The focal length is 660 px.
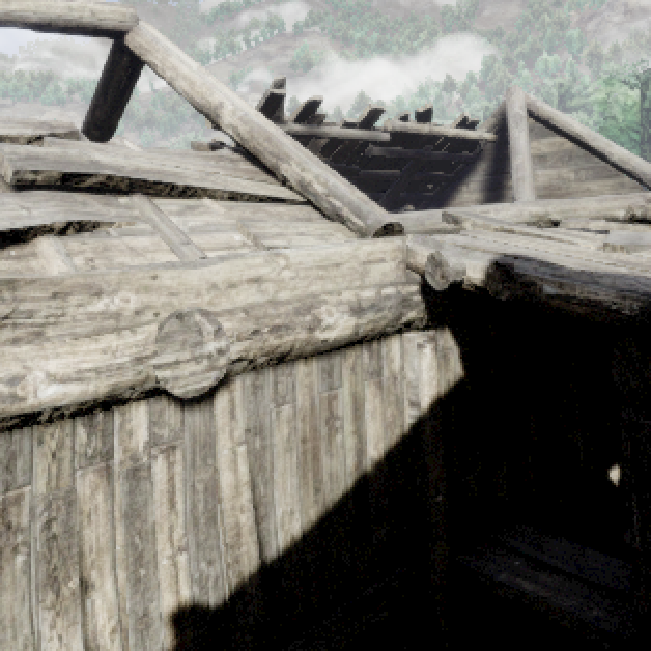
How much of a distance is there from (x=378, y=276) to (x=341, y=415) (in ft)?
3.96

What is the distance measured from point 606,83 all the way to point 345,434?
33.6 m

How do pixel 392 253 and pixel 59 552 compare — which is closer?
pixel 59 552

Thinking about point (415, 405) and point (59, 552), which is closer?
point (59, 552)

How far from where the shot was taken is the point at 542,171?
14495 millimetres

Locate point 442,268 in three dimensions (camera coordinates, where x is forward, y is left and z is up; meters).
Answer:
(5.50, -1.00, 0.49)

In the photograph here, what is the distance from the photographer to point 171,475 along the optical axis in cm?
454

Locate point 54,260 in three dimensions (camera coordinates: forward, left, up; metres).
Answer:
(4.27, 1.67, 0.42)

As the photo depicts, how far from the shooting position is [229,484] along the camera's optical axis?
15.6 feet

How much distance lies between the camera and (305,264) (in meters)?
5.22

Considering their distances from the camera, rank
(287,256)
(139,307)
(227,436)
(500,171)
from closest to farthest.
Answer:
(139,307) < (227,436) < (287,256) < (500,171)

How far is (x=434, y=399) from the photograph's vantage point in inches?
238

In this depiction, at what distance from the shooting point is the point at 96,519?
4245 millimetres

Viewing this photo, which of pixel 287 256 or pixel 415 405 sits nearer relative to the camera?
pixel 287 256

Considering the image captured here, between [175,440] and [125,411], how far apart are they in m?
0.41

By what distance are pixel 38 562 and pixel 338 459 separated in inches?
90.6

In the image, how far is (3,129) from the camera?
5440mm

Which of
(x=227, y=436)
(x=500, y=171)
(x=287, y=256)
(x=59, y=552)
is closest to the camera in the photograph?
(x=59, y=552)

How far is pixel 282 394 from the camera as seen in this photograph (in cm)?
514

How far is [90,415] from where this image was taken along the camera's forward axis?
4.20m

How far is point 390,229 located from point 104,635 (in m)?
3.66

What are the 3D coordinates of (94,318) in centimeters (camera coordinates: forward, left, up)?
(417, 138, 6)

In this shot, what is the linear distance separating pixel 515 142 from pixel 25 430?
11.5m
